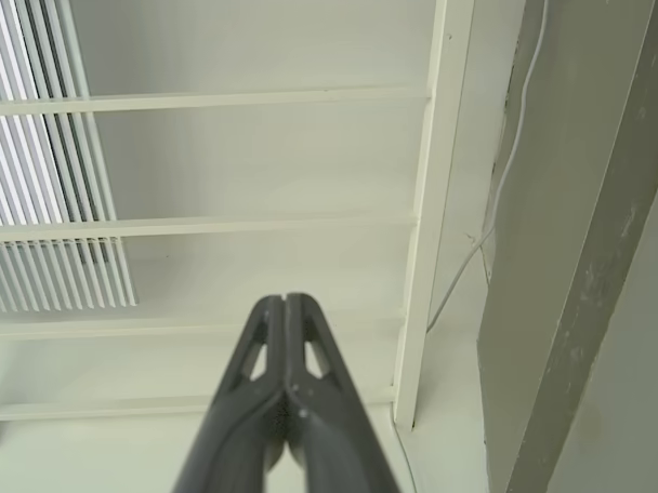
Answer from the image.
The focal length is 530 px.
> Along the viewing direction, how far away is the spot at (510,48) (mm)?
960 mm
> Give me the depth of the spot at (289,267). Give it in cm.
113.1 cm
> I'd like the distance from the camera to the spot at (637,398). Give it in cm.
75.4 cm
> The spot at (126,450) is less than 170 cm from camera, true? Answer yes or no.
yes
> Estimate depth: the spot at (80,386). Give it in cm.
101.3 cm
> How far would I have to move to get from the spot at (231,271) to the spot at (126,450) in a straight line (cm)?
42.1 cm
